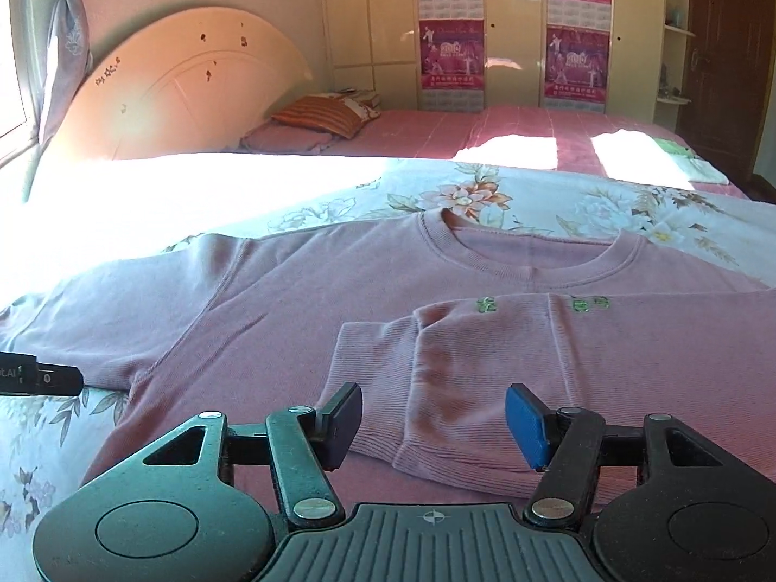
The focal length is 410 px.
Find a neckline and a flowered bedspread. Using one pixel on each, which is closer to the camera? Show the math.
Neckline: pixel (435, 223), depth ≈ 35.7 cm
Flowered bedspread: pixel (122, 209), depth ≈ 46.0 cm
Depths: 35.7 < 46.0
Answer: neckline
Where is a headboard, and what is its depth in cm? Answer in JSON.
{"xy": [191, 82], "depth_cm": 115.0}
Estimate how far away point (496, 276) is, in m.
0.31
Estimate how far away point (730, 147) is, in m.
2.47
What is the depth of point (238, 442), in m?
0.08
